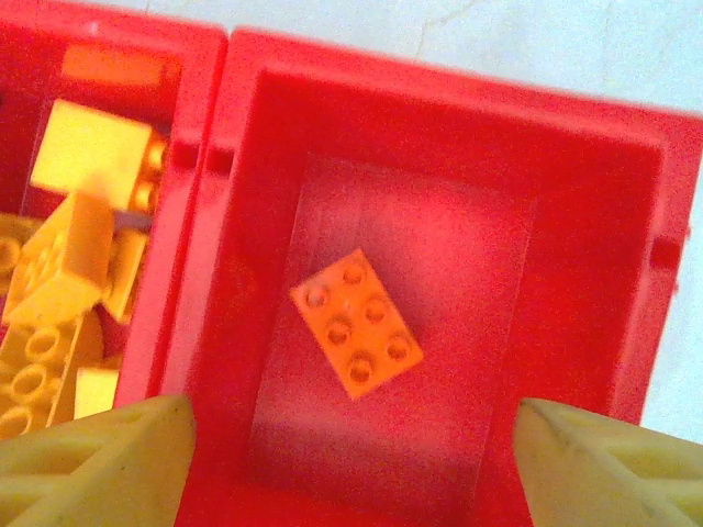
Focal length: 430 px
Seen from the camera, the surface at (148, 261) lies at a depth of 10.9 centimeters.
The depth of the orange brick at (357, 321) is 15.2 centimeters.
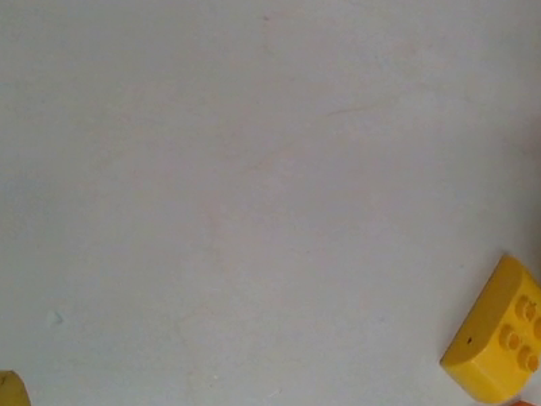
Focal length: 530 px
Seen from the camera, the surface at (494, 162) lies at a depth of 25.3 centimeters.
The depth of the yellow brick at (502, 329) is 22.7 centimeters.
